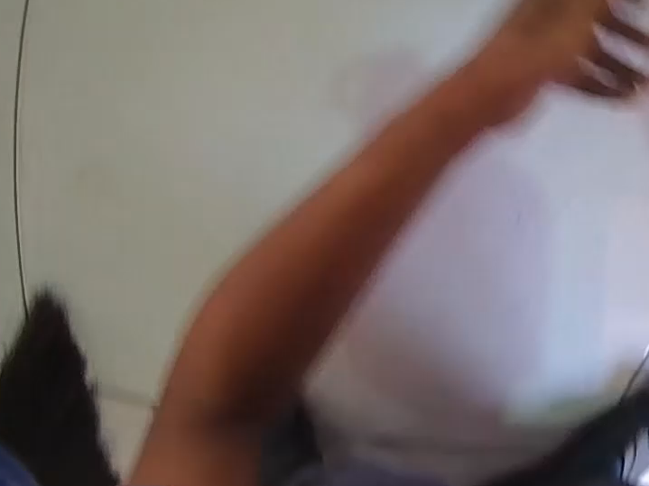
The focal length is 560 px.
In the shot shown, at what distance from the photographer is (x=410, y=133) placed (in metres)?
0.283

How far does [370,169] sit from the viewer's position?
0.964ft

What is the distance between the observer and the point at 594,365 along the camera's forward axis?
48.9 cm

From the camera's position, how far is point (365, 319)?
481 millimetres

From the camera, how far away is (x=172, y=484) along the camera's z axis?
0.256 metres

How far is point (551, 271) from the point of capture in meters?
0.439

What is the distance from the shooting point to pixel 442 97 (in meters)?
0.274

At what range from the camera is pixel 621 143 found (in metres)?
0.370

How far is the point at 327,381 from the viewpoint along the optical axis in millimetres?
510
